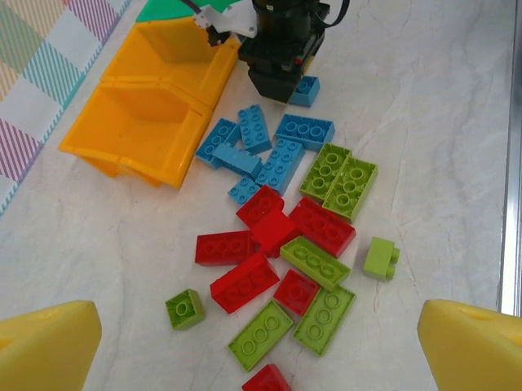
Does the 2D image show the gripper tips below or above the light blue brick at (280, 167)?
below
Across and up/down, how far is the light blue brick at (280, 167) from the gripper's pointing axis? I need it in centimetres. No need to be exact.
3 right, then 6 down
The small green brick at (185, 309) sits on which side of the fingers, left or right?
left
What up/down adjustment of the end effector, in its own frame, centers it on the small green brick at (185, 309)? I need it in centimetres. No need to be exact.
19 down
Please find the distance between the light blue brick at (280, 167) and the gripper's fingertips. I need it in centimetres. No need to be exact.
28
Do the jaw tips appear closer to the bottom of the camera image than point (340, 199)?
yes
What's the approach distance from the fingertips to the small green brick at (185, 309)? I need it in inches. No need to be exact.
7
